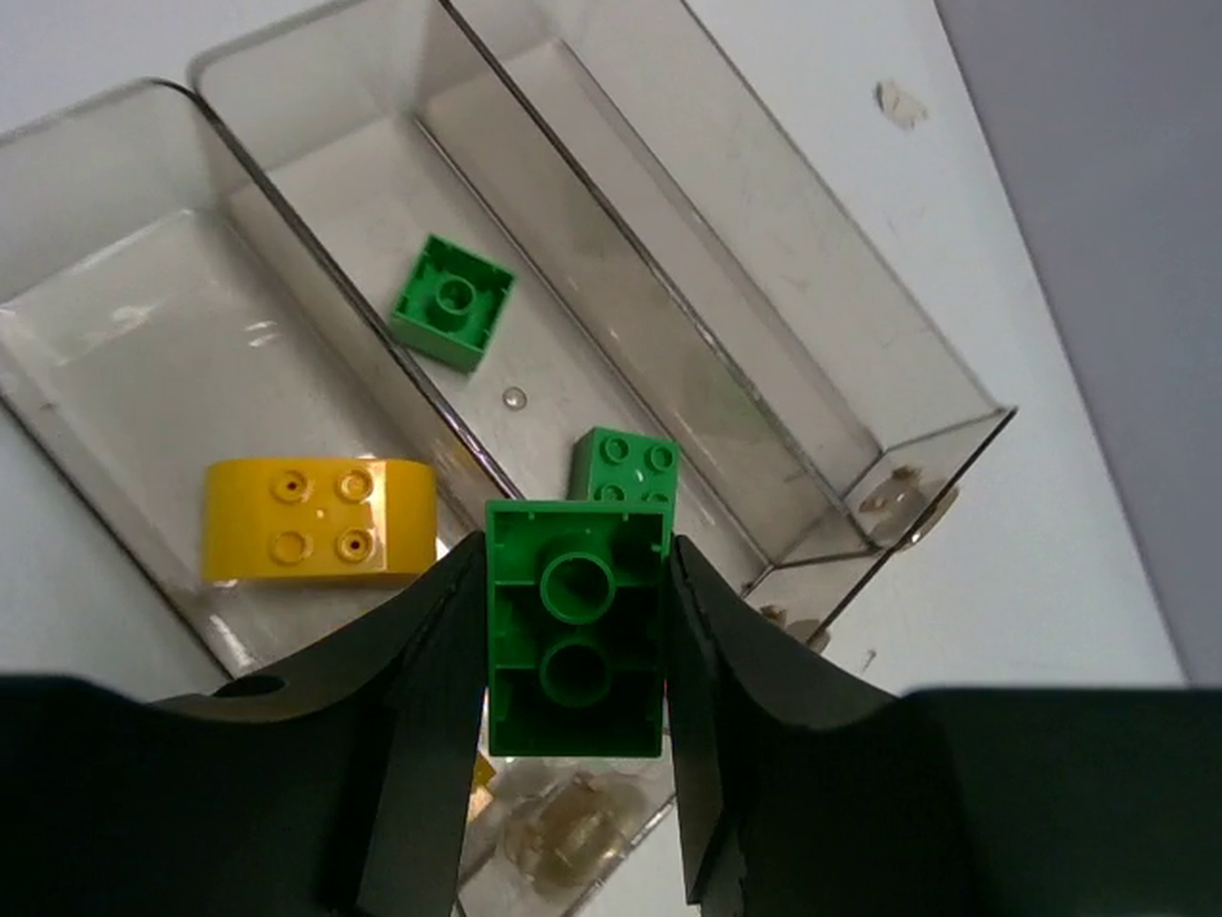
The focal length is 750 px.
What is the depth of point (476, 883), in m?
0.214
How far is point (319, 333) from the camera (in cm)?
24.4
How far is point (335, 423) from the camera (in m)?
0.243
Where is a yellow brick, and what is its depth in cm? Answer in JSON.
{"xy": [316, 518], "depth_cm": 19.6}
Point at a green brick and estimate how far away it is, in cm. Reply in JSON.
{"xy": [575, 633], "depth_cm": 12.9}
